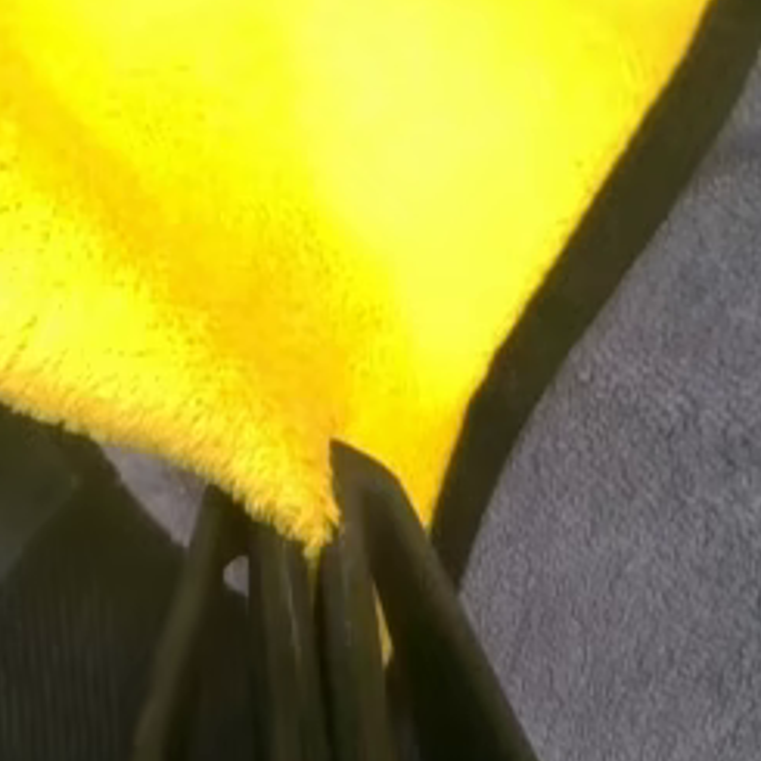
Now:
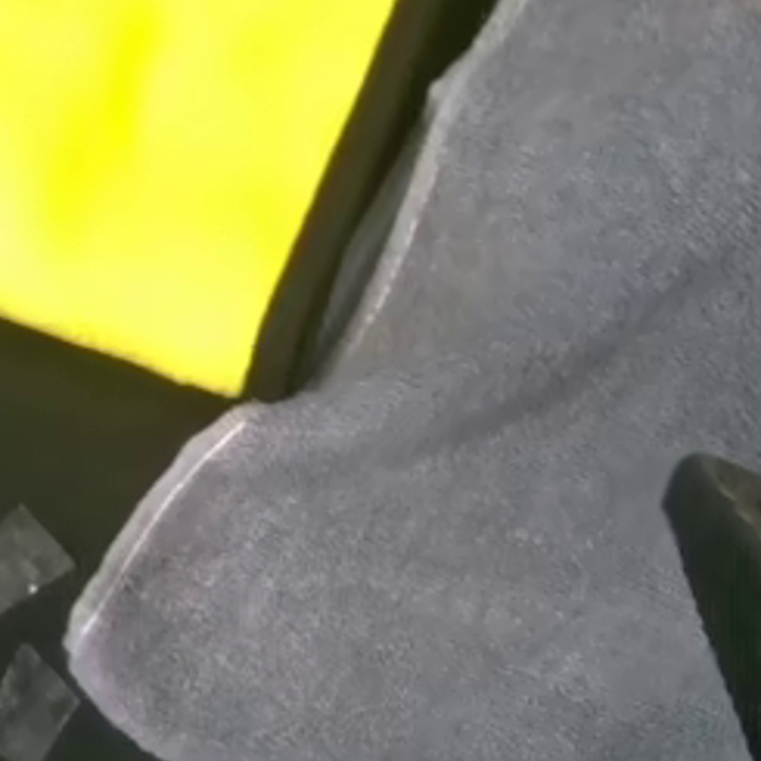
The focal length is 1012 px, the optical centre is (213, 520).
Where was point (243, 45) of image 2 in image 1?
out of view
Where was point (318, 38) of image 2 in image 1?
out of view
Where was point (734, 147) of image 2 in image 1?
out of view
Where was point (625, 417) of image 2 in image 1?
out of view
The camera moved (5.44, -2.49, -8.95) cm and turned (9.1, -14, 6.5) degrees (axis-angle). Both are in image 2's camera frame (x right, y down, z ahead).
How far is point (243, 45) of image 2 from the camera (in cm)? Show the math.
In image 1: out of view, so can't triangulate
Depth by eye ≈ 24.2 cm
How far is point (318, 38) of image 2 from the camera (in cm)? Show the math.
In image 1: out of view, so can't triangulate
Depth by eye ≈ 24.1 cm
